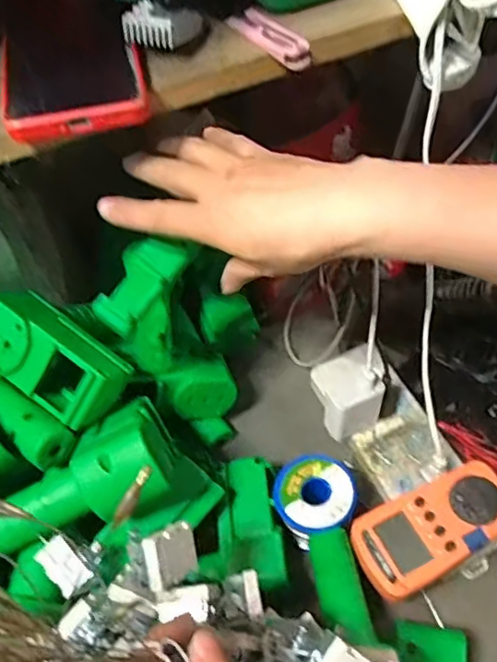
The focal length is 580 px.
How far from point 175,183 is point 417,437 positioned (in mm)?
301

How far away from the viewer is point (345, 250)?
313mm

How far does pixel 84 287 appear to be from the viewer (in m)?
0.59

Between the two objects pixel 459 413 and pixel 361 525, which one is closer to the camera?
pixel 361 525

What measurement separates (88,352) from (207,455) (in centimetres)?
15.9

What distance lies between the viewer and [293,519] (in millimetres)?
442

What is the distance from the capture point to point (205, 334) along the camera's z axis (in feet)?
1.93

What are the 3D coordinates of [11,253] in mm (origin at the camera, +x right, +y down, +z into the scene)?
(-190, -60, 503)

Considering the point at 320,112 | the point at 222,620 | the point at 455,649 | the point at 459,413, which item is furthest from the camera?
the point at 320,112

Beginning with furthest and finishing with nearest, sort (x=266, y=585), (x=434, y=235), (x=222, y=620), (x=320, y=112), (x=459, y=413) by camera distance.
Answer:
(x=320, y=112), (x=459, y=413), (x=266, y=585), (x=222, y=620), (x=434, y=235)

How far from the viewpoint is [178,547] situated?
13.23 inches

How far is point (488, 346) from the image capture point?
56.0 centimetres

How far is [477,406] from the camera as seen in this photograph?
0.54m

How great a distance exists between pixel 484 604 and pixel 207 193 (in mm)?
382

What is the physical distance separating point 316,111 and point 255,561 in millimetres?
420

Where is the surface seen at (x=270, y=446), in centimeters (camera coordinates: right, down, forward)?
(2.2, 11.4, 55.3)

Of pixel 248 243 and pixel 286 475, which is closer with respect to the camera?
pixel 248 243

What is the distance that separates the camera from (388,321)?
60.2 cm

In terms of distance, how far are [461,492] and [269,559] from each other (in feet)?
0.53

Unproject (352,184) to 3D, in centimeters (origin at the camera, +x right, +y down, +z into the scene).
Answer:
(5.5, -7.5, 30.5)

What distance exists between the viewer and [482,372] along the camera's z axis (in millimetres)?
554

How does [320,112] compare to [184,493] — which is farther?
[320,112]

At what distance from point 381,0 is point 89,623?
1.457 feet
